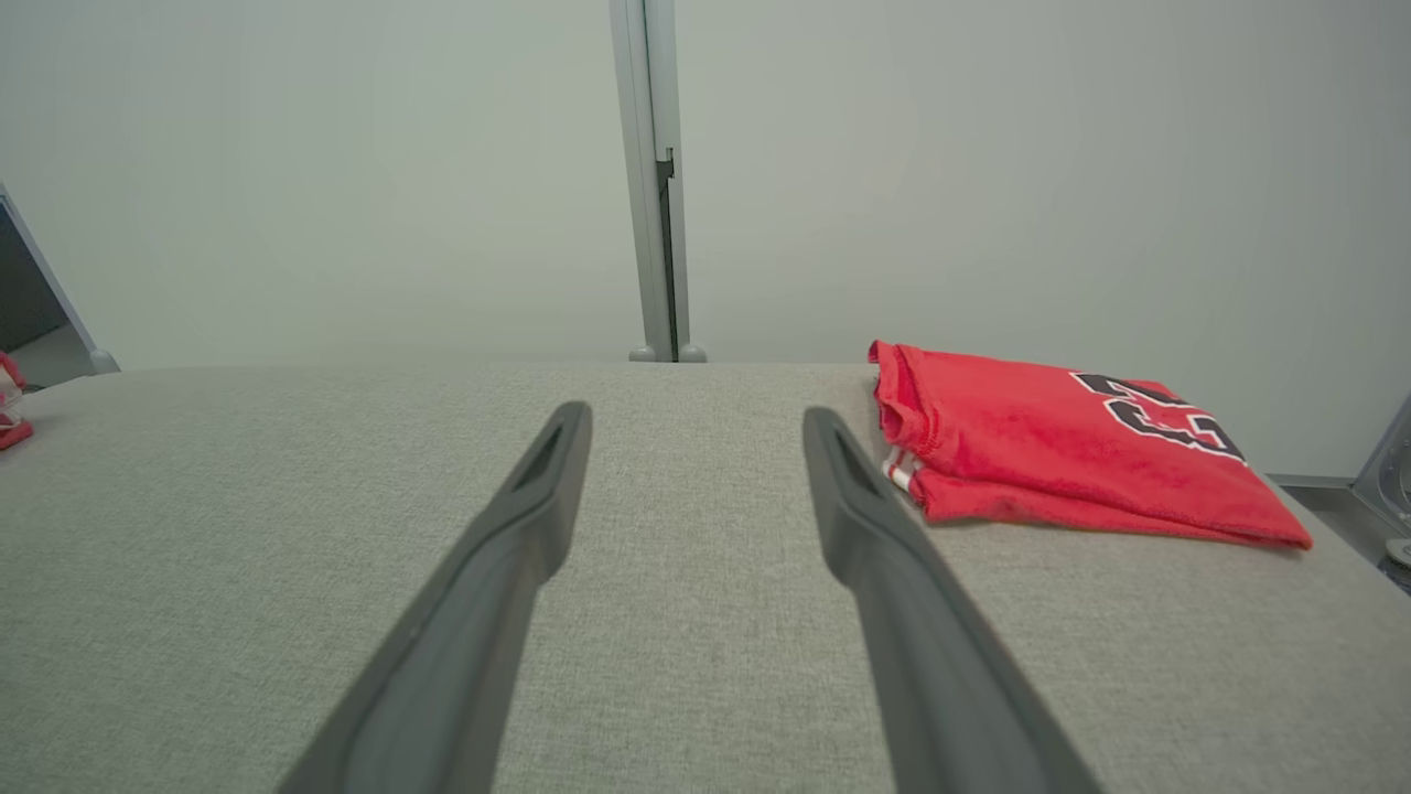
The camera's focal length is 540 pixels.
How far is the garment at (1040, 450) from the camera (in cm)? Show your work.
True span ≈ 20.6 cm
Opposite edges: (882, 427), (1265, 483)
Span in pixels = √((1265 - 882)² + (483 - 427)²) = 387 px
Distance from the camera = focal length · true span / span in pixels = 540 · 20.6 / 387 = 28.7 cm
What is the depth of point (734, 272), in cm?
69.0
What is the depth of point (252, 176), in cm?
69.5
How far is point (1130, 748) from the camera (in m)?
0.180
